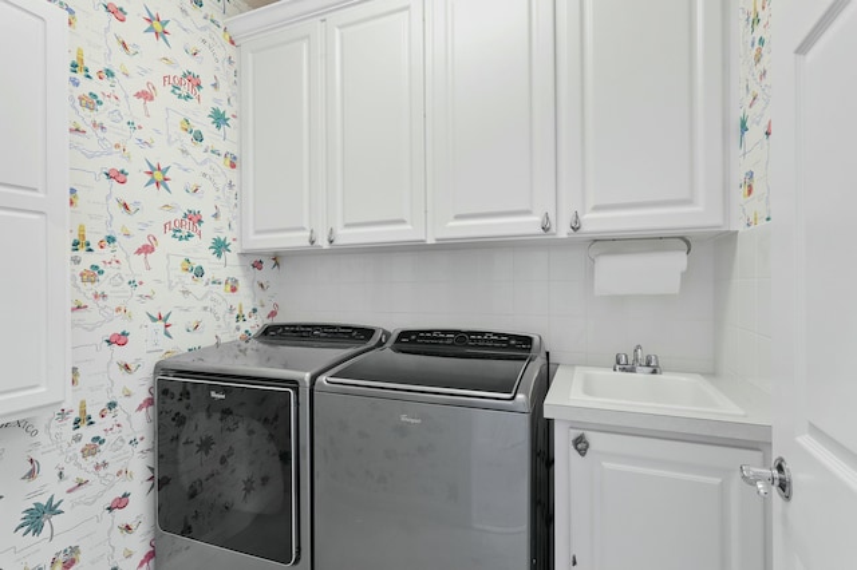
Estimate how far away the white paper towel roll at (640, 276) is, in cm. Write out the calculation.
Edge pixels: (593, 271), (685, 270)
Real size ≈ 32.6 cm
Size in the image = √((685 − 593)² + (271 − 270)²) = 92 px
Focal length ≈ 400 px
Depth = focal length × real size ÷ size in the image = 400 × 32.6 ÷ 92 = 141.7 cm
